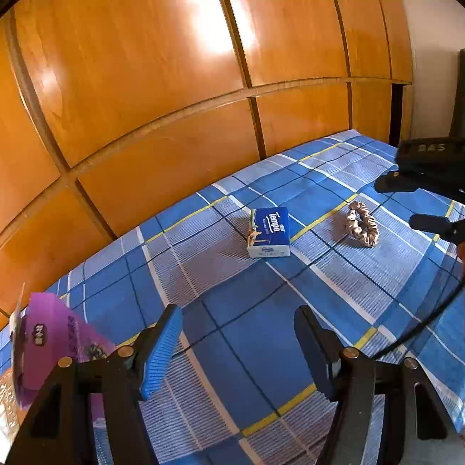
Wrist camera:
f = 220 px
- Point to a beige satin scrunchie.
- 370,228
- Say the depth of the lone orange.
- No lone orange visible.
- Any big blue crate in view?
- No.
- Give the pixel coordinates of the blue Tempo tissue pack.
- 269,233
